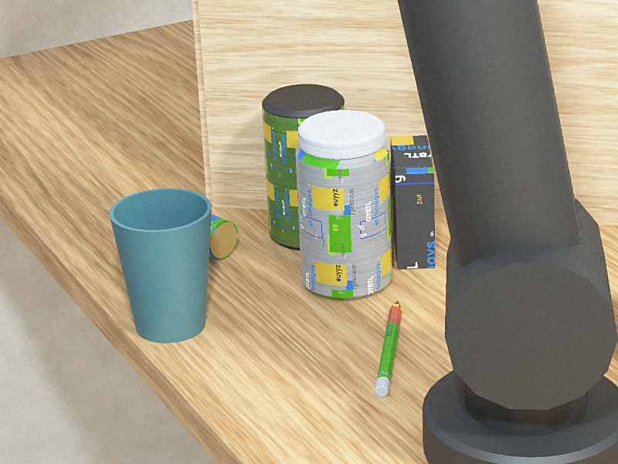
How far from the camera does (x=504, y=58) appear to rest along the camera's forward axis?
3.165 feet

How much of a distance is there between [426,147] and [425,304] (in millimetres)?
136

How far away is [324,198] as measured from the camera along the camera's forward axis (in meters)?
1.271

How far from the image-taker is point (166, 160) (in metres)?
1.571

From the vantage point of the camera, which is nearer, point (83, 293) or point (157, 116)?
point (83, 293)

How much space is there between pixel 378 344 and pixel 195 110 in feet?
1.645

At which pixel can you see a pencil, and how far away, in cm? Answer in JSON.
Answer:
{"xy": [388, 350], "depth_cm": 122.3}

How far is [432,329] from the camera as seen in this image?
4.152 ft

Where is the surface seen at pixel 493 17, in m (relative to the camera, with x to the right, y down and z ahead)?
(0.102, -0.119, 0.954)

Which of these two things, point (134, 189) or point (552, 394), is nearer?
point (552, 394)

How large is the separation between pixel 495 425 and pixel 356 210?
25.6cm

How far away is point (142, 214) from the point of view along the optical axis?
4.190ft

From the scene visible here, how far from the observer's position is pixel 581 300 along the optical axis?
100.5cm

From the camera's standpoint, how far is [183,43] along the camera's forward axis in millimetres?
1856

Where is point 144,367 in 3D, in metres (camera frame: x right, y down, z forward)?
(-0.121, 0.100, 1.262)

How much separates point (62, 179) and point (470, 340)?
619 mm

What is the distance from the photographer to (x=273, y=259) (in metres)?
1.380

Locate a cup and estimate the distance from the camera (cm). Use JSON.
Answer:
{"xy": [164, 261], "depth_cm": 122.5}

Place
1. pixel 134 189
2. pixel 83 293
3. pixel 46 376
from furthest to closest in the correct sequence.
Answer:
pixel 46 376
pixel 134 189
pixel 83 293
